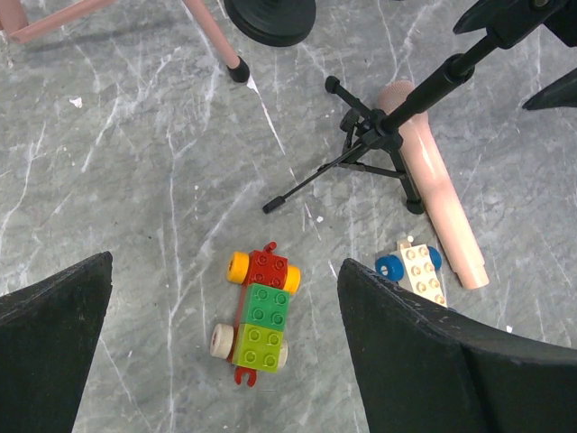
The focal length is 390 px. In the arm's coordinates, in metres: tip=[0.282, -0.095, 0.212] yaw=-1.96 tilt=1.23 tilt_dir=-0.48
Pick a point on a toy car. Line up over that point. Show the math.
Toy car: at (250, 343)
Where the gripper would land: (172, 313)
Error right in the image: about 0.056 m
Error up in the image: about -0.025 m
Image right, in the arm's axes = (cos(yaw), sin(yaw)) = (cos(-1.96), sin(-1.96)) = (-0.379, -0.925)
Image up, in the arm's axes = (-sin(yaw), cos(yaw)) = (0.925, -0.379)
Move = error right * image right + error up * image up = 0.056 * (-0.379, -0.925) + (-0.025) * (0.925, -0.379) = (-0.044, -0.042) m
Target = tip + move = (0.282, -0.095) + (-0.044, -0.042) = (0.238, -0.137) m
Distance to move = sqrt((-0.044)^2 + (-0.042)^2) = 0.061 m
Lined up before moving (within 0.02 m)? 0.061 >= 0.02, so no
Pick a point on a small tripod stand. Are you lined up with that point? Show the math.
Small tripod stand: at (509, 18)
Where the gripper would land: (172, 313)
Error right in the image: about 0.158 m
Error up in the image: about 0.148 m
Image right, in the arm's axes = (cos(yaw), sin(yaw)) = (cos(-1.96), sin(-1.96)) = (-0.379, -0.925)
Image up, in the arm's axes = (-sin(yaw), cos(yaw)) = (0.925, -0.379)
Move = error right * image right + error up * image up = 0.158 * (-0.379, -0.925) + 0.148 * (0.925, -0.379) = (0.077, -0.202) m
Target = tip + move = (0.282, -0.095) + (0.077, -0.202) = (0.359, -0.297) m
Distance to move = sqrt(0.077^2 + (-0.202)^2) = 0.216 m
Lined up (within 0.02 m)? 0.216 >= 0.02, so no
